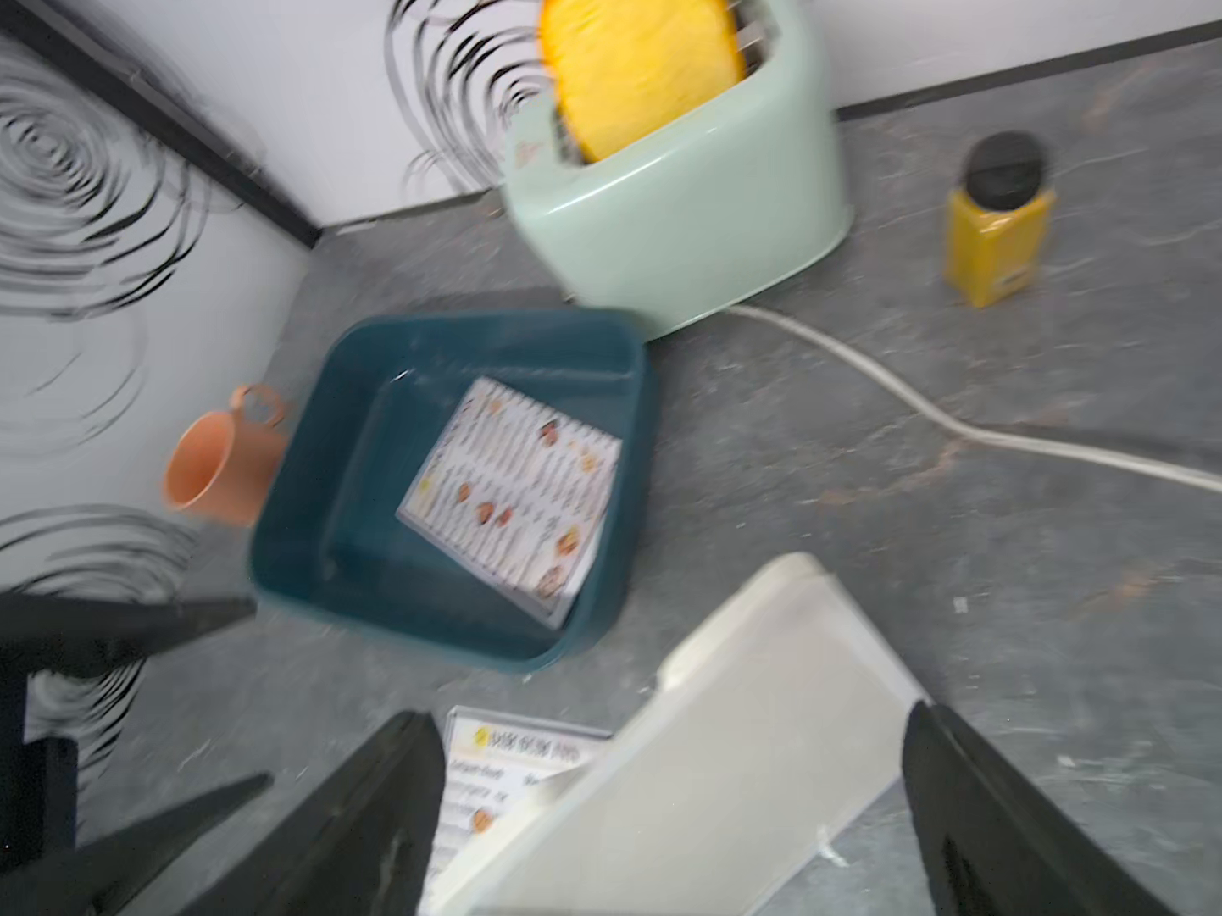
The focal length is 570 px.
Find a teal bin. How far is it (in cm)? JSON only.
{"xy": [335, 556], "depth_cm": 53.0}
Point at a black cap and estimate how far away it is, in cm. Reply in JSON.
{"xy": [1007, 157], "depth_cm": 31.5}
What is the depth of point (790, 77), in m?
0.33
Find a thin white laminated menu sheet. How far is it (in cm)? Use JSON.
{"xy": [504, 503], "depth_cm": 48.5}
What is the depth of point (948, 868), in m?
0.08
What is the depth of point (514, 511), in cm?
47.9
